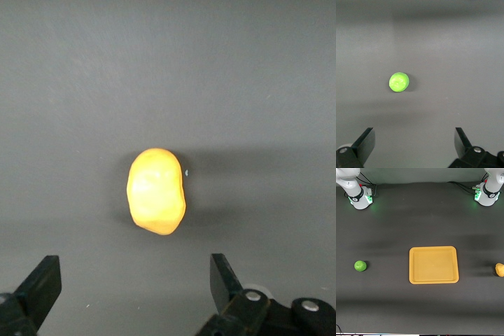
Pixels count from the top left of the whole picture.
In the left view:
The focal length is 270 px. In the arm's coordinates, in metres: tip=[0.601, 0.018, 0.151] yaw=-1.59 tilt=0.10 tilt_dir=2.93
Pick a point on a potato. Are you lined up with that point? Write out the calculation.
Potato: at (156, 191)
Going straight down, the gripper lands at: (145, 212)
Offset right in the image ≈ 0.012 m
Offset up in the image ≈ 0.022 m
Image right, in the arm's axes = (cos(yaw), sin(yaw)) = (cos(-1.59), sin(-1.59)) = (-0.019, -1.000)
Image up, in the arm's axes = (-sin(yaw), cos(yaw)) = (1.000, -0.019)
Move = offset right × image right + offset up × image up = 0.012 × (-0.019, -1.000) + 0.022 × (1.000, -0.019) = (0.022, -0.012) m
Goal = tip + move = (0.601, 0.018) + (0.022, -0.012) = (0.623, 0.006) m
Distance to move = √(0.022² + (-0.012)²) = 0.025 m
Lined up (within 0.02 m)? 0.025 ≥ 0.02, so no
